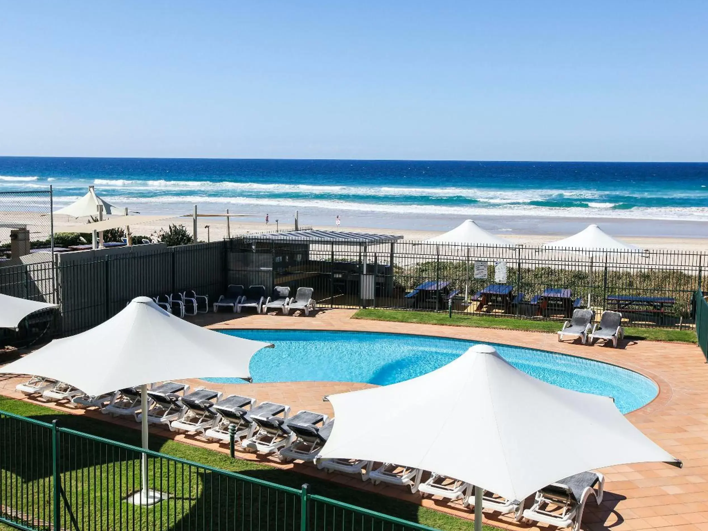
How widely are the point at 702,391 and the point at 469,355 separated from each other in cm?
885

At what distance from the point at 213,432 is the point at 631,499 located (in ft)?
18.2

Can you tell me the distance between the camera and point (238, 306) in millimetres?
20825

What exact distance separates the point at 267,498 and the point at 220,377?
2990 mm

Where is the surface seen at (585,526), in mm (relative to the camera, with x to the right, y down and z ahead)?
(2512, 2843, 8223)

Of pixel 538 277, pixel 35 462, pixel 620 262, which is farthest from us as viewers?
pixel 620 262

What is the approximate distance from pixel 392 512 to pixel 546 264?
65.8ft

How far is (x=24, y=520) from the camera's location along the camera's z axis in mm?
7799

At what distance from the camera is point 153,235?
3579cm

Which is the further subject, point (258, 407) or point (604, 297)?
point (604, 297)

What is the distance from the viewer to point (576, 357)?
54.9ft

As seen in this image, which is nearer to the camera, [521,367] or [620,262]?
[521,367]

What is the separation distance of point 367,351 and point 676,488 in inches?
371

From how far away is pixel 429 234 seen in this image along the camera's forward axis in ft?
147

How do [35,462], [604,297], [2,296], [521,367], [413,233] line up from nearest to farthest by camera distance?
[35,462] → [2,296] → [521,367] → [604,297] → [413,233]

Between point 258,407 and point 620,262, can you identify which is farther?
point 620,262

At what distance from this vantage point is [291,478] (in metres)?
9.41

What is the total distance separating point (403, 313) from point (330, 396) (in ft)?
44.1

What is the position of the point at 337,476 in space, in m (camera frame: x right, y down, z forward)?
(-0.21, 2.65, 9.47)

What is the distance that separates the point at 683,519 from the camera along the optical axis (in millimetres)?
8451

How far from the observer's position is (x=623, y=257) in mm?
31591

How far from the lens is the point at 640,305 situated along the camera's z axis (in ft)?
67.4

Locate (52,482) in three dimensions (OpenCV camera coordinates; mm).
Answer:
(-3237, 2330, 8080)
